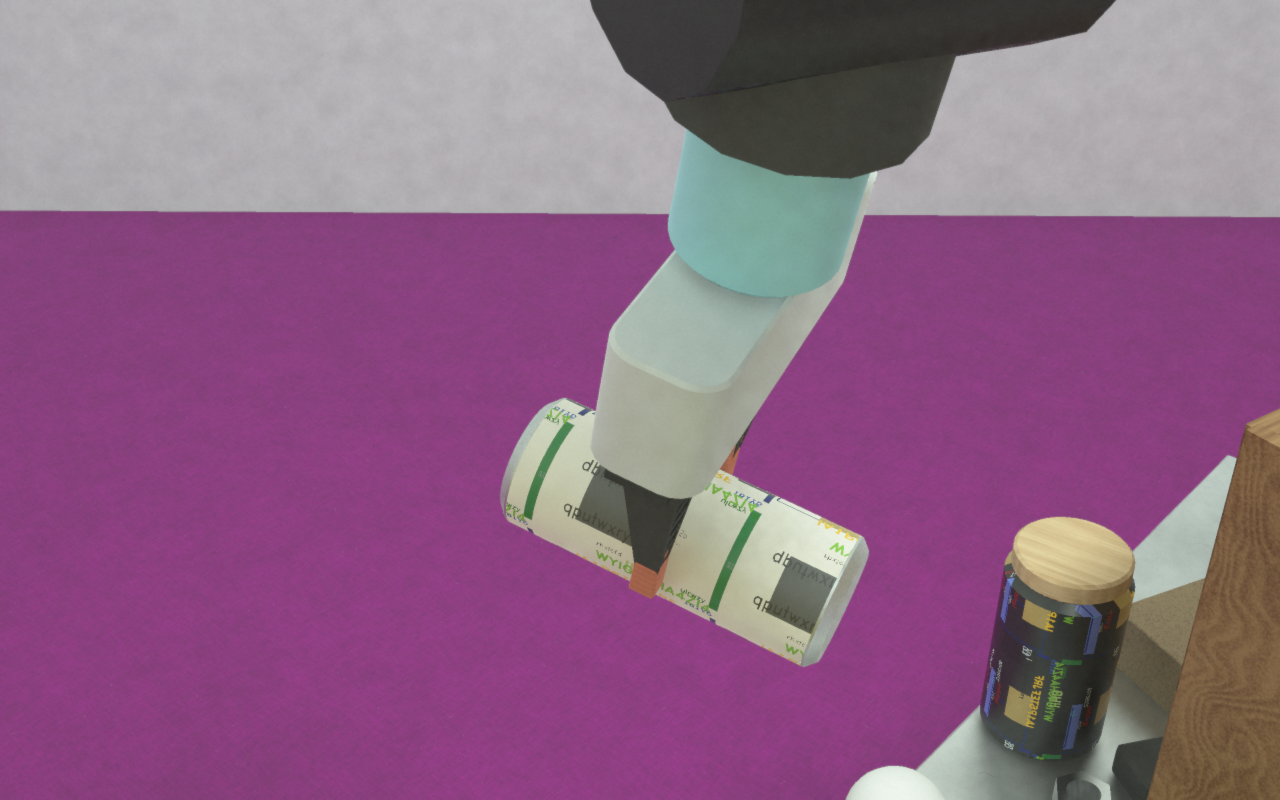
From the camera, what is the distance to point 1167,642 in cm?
101.0

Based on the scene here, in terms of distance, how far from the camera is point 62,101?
3225 mm

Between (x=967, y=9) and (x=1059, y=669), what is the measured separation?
2.109 ft

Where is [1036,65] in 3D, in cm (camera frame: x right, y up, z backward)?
(84.0, 70.9, -322.0)

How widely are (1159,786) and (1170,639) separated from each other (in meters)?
0.23

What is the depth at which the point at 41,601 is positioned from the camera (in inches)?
87.05

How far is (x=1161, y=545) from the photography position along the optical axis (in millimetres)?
1174

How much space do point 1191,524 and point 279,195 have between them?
99.80 inches

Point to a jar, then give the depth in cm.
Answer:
(1057,638), 91.8 cm

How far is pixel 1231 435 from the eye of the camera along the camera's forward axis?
263.6 cm

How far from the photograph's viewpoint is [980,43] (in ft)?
1.28

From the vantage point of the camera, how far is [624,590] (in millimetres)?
2251

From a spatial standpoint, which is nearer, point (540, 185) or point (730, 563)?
point (730, 563)

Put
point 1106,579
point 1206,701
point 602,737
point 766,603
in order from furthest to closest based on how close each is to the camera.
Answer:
point 602,737, point 1106,579, point 1206,701, point 766,603

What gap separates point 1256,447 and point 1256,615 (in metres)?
0.09

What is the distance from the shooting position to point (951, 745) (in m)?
0.99

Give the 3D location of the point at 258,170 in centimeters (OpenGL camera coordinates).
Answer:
(-83.2, 50.1, -331.5)

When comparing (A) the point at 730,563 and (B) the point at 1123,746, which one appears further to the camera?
(B) the point at 1123,746
